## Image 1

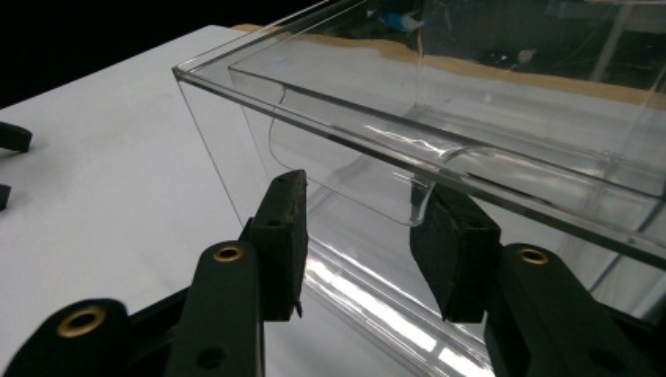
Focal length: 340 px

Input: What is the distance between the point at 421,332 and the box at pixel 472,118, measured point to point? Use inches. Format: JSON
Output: {"result_in": 7.0}
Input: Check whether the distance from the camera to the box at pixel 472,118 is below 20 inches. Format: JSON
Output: {"result": true}
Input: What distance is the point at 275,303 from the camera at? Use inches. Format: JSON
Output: {"result_in": 3.2}
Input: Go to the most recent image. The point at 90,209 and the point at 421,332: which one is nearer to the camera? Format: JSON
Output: {"result": "point at 421,332"}
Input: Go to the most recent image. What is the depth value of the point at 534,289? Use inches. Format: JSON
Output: {"result_in": 2.3}
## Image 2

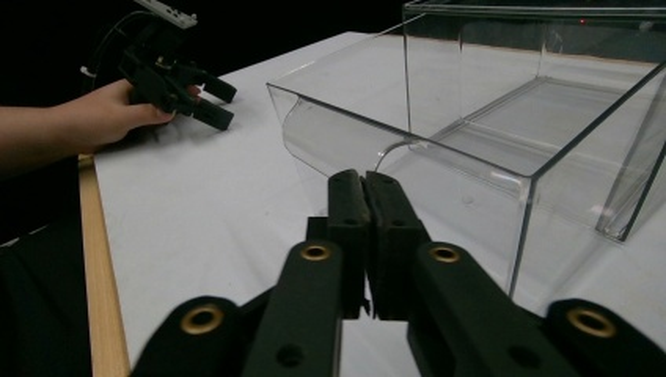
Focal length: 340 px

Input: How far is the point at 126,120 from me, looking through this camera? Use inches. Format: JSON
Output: {"result_in": 14.6}
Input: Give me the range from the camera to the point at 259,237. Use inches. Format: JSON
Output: {"result_in": 9.4}
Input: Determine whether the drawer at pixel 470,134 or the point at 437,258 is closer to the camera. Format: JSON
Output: {"result": "point at 437,258"}
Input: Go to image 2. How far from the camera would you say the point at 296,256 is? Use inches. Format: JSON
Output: {"result_in": 2.8}
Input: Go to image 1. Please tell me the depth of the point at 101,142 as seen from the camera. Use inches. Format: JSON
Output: {"result_in": 12.9}
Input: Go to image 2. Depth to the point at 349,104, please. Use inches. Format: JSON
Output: {"result_in": 9.3}
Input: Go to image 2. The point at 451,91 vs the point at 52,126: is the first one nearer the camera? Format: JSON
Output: {"result": true}
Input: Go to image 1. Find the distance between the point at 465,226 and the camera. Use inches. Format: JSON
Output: {"result_in": 2.8}
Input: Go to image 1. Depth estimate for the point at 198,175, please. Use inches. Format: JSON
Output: {"result_in": 10.7}
